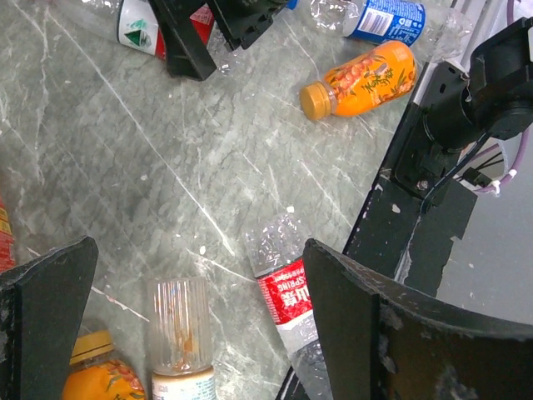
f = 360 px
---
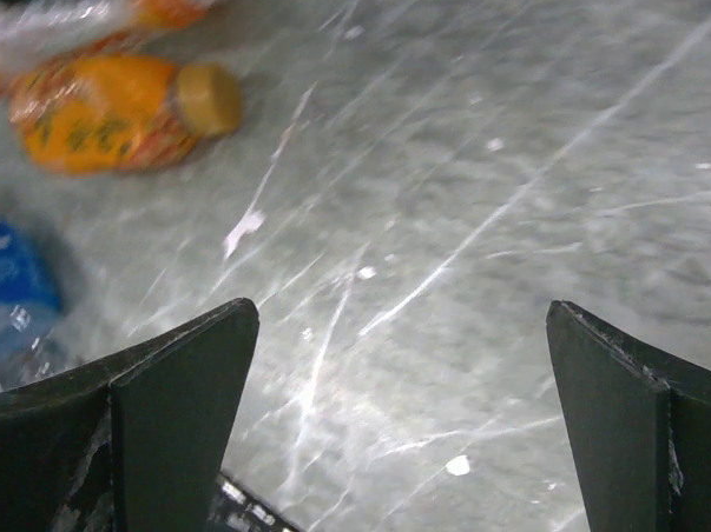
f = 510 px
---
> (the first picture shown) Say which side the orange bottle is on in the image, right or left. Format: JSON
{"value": "right"}
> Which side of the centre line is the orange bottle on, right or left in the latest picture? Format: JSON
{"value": "left"}
